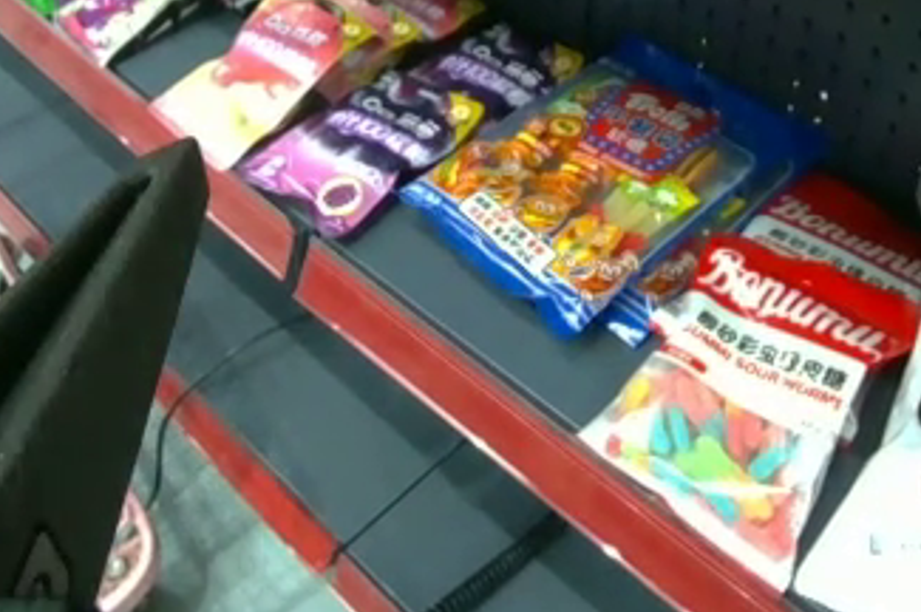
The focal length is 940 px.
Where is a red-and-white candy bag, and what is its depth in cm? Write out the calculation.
Pixel: (789, 332)
Edge pixels: (655, 349), (835, 440)
Size in pixels = √((835 − 655)² + (440 − 349)²) = 202 px
Physical size ≈ 10.3 cm
Depth = focal length × physical size / size in pixels = 940 × 10.3 / 202 = 47.9 cm
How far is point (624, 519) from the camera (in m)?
0.502
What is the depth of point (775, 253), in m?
0.561
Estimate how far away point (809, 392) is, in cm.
49.6
